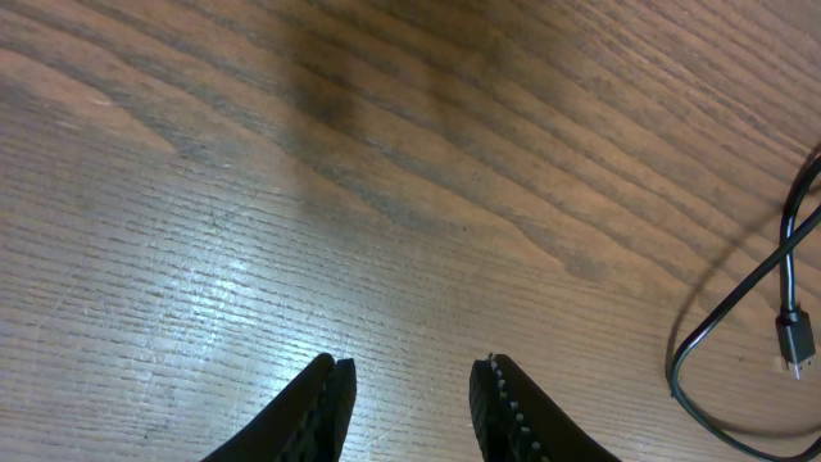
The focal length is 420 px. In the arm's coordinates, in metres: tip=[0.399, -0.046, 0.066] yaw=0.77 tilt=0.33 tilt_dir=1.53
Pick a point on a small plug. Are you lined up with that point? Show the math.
Small plug: at (793, 327)
Spot straight below the gripper: (365, 273)
Offset right in the picture ≈ 0.230 m
Offset up in the picture ≈ -0.043 m
Picture right, in the arm's axes = (cos(yaw), sin(yaw)) = (cos(0.77), sin(0.77)) = (0.718, 0.696)
Picture up, in the arm's axes = (-sin(yaw), cos(yaw)) = (-0.696, 0.718)
Move = offset right × picture right + offset up × picture up = 0.230 × (0.718, 0.696) + (-0.043) × (-0.696, 0.718) = (0.195, 0.129) m
Goal = tip + move = (0.399, -0.046) + (0.195, 0.129) = (0.594, 0.083) m
Distance to move = √(0.195² + 0.129²) = 0.234 m
Lined up (within 0.02 m)? 0.234 ≥ 0.02, so no
